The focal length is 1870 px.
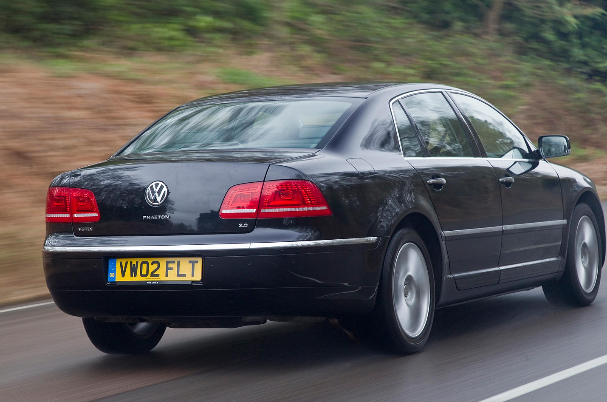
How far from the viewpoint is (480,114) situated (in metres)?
13.4

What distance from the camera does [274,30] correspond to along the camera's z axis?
43.7 metres

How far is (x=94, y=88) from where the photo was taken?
29.8 metres

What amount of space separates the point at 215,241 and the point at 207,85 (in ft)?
82.3

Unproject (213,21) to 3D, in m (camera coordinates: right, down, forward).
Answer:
(-1.96, -3.92, 41.03)

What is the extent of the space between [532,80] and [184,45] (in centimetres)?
2281

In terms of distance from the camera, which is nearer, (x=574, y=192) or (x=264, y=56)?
(x=574, y=192)

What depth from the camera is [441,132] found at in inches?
479

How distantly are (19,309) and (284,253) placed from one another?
6.62 m

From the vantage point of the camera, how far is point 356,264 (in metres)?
9.94

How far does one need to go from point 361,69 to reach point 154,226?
37247 millimetres

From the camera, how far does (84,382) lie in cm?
1016

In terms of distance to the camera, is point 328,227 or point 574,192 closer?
point 328,227

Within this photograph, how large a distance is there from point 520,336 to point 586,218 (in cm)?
308

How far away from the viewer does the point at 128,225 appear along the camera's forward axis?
9855mm

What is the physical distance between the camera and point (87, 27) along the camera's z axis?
3569cm

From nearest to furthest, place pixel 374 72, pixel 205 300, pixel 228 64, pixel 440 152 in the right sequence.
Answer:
1. pixel 205 300
2. pixel 440 152
3. pixel 228 64
4. pixel 374 72

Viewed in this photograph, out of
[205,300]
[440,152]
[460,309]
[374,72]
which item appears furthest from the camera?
[374,72]

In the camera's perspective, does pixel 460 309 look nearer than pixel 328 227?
No

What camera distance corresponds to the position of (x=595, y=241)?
15052 mm

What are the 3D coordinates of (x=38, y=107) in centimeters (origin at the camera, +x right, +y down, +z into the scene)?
(-382, -135, 2701)

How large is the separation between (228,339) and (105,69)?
20292 mm

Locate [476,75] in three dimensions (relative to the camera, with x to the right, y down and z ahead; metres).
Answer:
(5.02, -3.65, 54.25)
